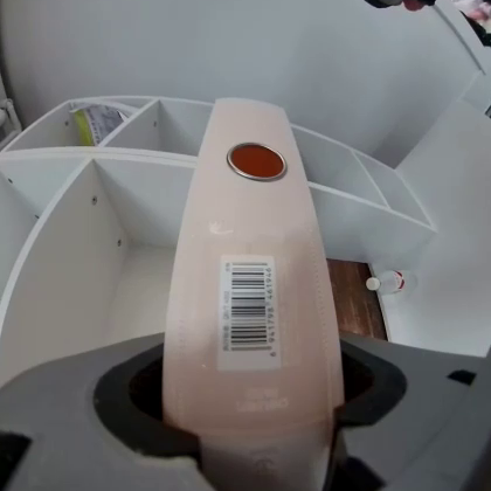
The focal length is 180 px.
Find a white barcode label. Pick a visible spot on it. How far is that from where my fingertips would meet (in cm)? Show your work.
Where the fingertips would meet: pixel (264, 324), depth ≈ 11.0 cm
White barcode label: pixel (248, 322), depth ≈ 7.3 cm
Forward = object depth - fingertip depth = 7.3 - 11.0 = -3.7 cm
Right of the fingertips ≈ -1.0 cm
Down from the fingertips ≈ -1.9 cm
Straight-line distance = √(forward² + right² + down²) = √((-3.7)² + (-1.0)² + (-1.9)²) = 4.3 cm
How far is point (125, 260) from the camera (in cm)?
33.5
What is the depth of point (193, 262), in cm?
8.4
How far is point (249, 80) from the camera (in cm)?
55.9
